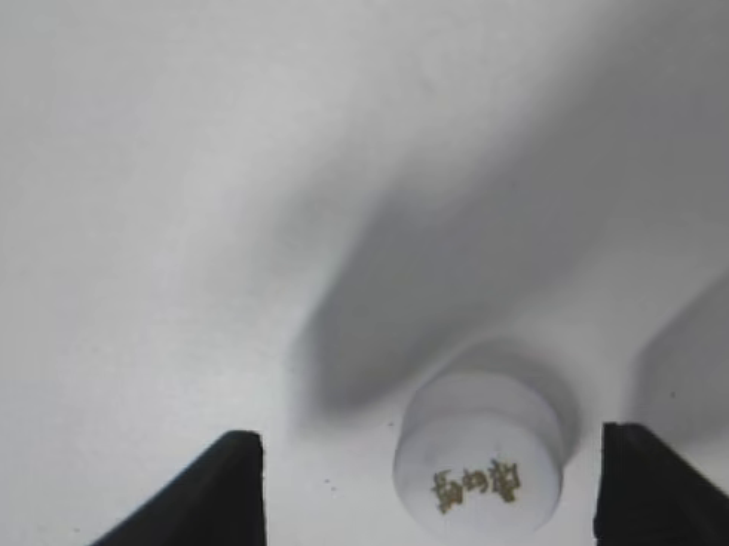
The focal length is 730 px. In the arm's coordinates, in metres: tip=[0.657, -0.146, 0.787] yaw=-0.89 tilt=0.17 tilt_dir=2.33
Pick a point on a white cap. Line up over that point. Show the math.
White cap: at (480, 478)
Going straight down, the gripper lands at: (432, 482)
Error right in the picture: about 0.009 m
Error up in the picture: about 0.009 m
Picture right, in the arm's axes = (cos(yaw), sin(yaw)) = (cos(-0.89), sin(-0.89)) = (0.629, -0.777)
Picture up, in the arm's axes = (-sin(yaw), cos(yaw)) = (0.777, 0.629)
Move = error right * picture right + error up * picture up = 0.009 * (0.629, -0.777) + 0.009 * (0.777, 0.629) = (0.013, -0.001) m
Target = tip + move = (0.657, -0.146) + (0.013, -0.001) = (0.670, -0.147) m
Length of the move = sqrt(0.013^2 + (-0.001)^2) = 0.013 m
Already lined up (within 0.02 m)? 0.013 < 0.02, so yes
